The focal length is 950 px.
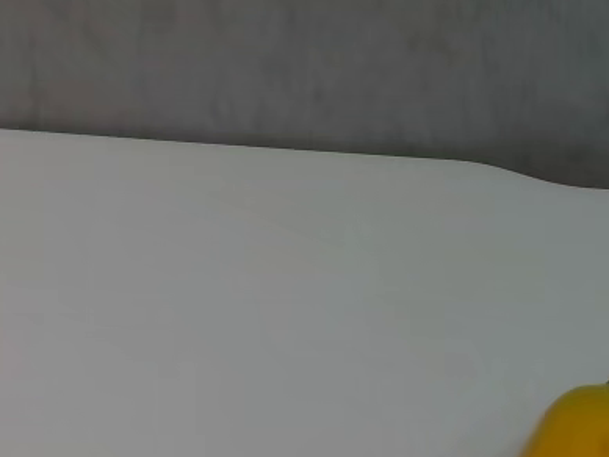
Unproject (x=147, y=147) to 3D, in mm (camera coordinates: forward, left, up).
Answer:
(482, 78, 40)

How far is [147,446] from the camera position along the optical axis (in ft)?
0.963

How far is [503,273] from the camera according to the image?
1.291 feet

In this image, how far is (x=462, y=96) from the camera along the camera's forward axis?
1.574 feet

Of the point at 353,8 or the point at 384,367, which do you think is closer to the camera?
the point at 384,367

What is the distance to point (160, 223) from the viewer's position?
41.9 centimetres

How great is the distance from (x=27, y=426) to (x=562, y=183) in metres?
0.314

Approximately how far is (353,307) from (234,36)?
0.170 meters

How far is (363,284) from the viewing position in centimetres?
38.2

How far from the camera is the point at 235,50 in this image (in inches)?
18.64

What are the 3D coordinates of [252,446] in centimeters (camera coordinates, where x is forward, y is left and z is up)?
(29.5, 1.6, -6.8)

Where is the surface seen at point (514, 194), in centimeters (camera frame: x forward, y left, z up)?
(45.5, -10.0, 1.6)

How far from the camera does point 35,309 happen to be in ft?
1.173

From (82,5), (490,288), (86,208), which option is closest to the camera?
(490,288)

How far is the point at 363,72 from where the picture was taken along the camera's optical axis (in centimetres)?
47.6

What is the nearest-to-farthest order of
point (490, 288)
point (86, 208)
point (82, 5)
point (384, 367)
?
point (384, 367) < point (490, 288) < point (86, 208) < point (82, 5)

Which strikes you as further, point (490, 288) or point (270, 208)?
point (270, 208)

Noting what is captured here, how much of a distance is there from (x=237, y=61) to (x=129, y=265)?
137 millimetres

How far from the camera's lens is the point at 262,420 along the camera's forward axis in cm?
30.6

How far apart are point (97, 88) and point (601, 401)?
0.306m

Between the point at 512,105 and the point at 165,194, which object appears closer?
the point at 165,194

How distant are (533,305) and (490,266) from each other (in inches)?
1.20

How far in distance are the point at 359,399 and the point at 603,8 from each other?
0.247m
